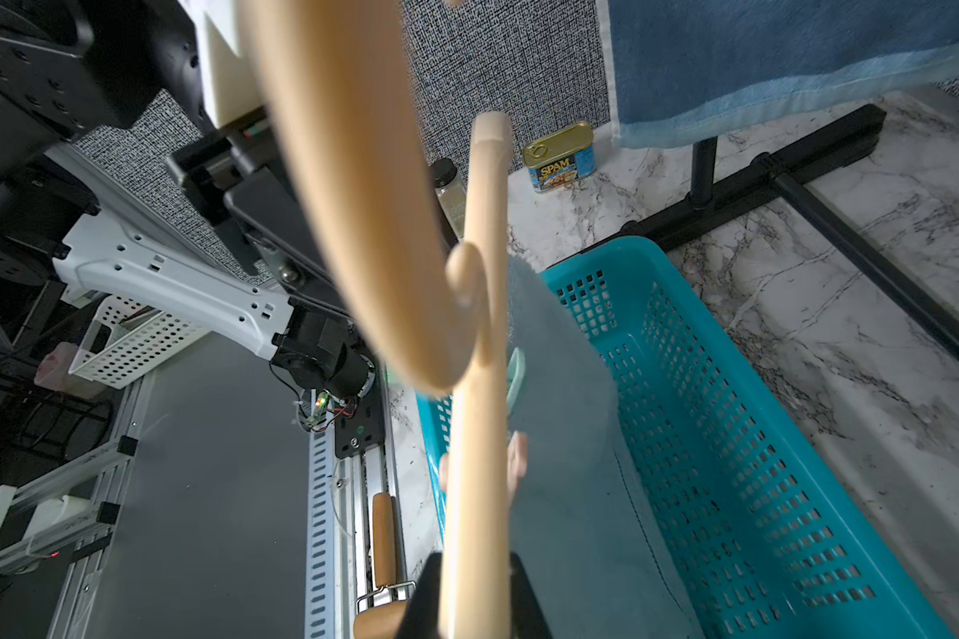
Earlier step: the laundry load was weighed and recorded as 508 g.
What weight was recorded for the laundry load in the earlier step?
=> The recorded weight of the laundry load was 508 g.
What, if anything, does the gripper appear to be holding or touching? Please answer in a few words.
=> A beige, hook-ended hanger-like object
From this photo, how wide is the Spam can at <559, 157> (cm)? Use a full sentence.
=> A grasp on the Spam can at <559, 157> requires a jaw opening of about 9.4cm.
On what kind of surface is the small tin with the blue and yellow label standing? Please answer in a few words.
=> A white marble-patterned surface
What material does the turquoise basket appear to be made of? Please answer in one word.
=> Plastic
